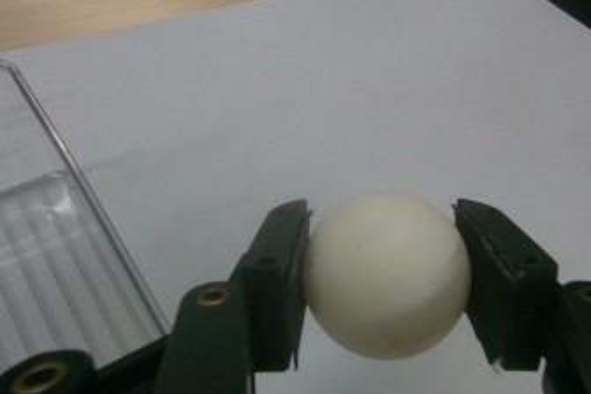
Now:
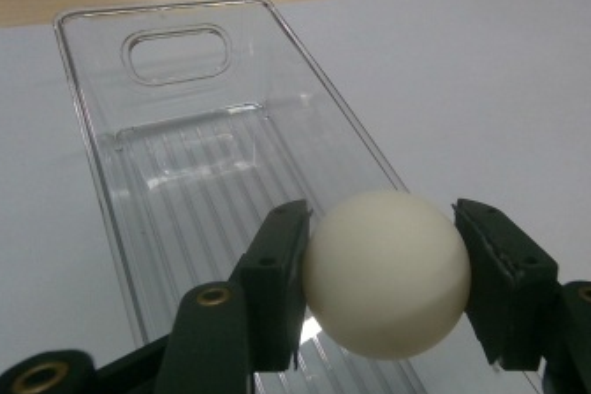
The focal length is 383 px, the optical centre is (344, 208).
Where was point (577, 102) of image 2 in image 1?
[441, 108]
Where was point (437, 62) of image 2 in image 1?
[288, 82]
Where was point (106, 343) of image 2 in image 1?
out of view
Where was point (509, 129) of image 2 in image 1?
[367, 151]
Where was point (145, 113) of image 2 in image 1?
out of view
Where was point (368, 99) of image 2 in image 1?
[204, 141]
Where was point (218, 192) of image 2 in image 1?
[2, 299]
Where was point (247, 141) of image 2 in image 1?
[45, 223]
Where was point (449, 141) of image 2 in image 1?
[299, 178]
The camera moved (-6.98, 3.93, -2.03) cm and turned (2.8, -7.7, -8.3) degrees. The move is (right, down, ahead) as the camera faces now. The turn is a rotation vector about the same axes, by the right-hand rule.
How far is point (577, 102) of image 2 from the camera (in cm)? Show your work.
Match in image 1: (441, 108)
Lens distortion: small
Without the rotation = (441, 108) rotated by (-2.8, 7.7, 8.3) degrees = (509, 143)
Disparity in x = 509 - 577 = -68 px
Pixels from centre = 509 - 344 = 165 px
Depth = (focal length * move right - pixels from centre * move ahead) / disparity = (383 * (-6.98) - 165 * (-2.03)) / (-68) = (-2673.34 - (-334.95)) / (-68) = -2338.39 / (-68) = 34.4 cm
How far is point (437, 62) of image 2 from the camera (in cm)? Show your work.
Match in image 1: (288, 82)
Lens distortion: small
Without the rotation = (288, 82) rotated by (-2.8, 7.7, 8.3) degrees = (357, 100)
Disparity in x = 357 - 437 = -80 px
Pixels from centre = 357 - 344 = 13 px
Depth = (focal length * move right - pixels from centre * move ahead) / disparity = (383 * (-6.98) - 13 * (-2.03)) / (-80) = (-2673.34 - (-26.39)) / (-80) = -2646.95 / (-80) = 33.1 cm
